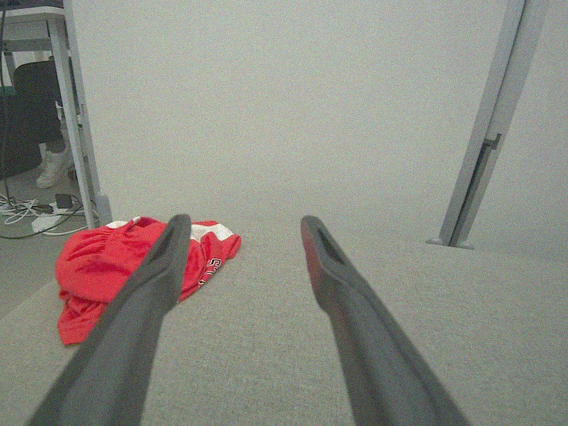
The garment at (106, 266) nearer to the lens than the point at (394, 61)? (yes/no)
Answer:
Yes.
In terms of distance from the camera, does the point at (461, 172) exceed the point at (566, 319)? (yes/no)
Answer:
Yes.
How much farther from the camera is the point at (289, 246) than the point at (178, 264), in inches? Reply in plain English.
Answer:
Estimated 13.5 inches.
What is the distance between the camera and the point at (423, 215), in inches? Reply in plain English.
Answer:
The point at (423, 215) sits about 29.3 inches away.
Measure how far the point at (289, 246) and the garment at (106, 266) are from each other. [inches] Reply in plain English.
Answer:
~9.5 inches
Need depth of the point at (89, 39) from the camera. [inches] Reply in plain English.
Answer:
Roughly 26.9 inches from the viewpoint.
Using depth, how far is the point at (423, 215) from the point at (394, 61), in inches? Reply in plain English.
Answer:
Around 14.3 inches.
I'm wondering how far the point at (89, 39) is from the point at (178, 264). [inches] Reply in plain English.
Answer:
They're about 35.4 inches apart.
